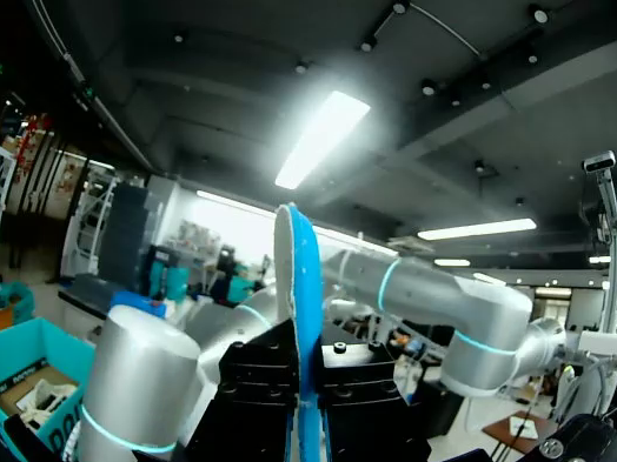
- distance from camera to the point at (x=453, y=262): 5.2m
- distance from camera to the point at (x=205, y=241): 4.5m
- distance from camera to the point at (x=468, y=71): 1.4m
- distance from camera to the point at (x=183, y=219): 4.5m
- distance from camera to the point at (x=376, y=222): 4.8m
